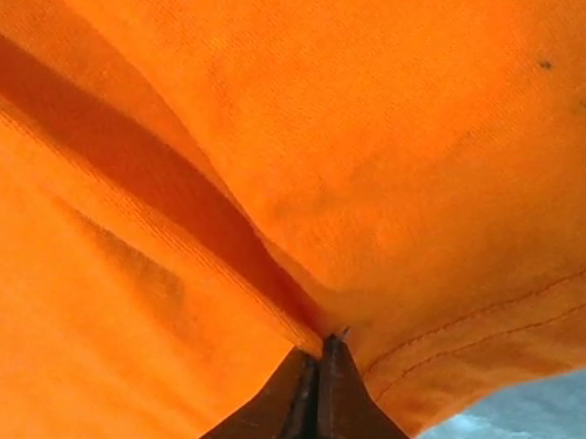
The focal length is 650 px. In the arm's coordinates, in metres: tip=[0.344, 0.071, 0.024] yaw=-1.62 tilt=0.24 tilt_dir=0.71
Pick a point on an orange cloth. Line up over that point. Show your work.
Orange cloth: pixel (141, 135)
Going straight down, the gripper lands at: (326, 335)
Error right in the picture ≈ -0.038 m
Error up in the picture ≈ 0.046 m
Picture right, in the arm's axes = (cos(yaw), sin(yaw)) = (cos(-1.62), sin(-1.62)) = (-0.049, -0.999)
Picture up, in the arm's axes = (-sin(yaw), cos(yaw)) = (0.999, -0.049)
Move = error right × picture right + error up × picture up = -0.038 × (-0.049, -0.999) + 0.046 × (0.999, -0.049) = (0.048, 0.036) m
New position = tip + move = (0.344, 0.071) + (0.048, 0.036) = (0.392, 0.107) m
Length of the move = √(0.048² + 0.036²) = 0.060 m
Lined up already (within 0.02 m)? 0.060 ≥ 0.02, so no
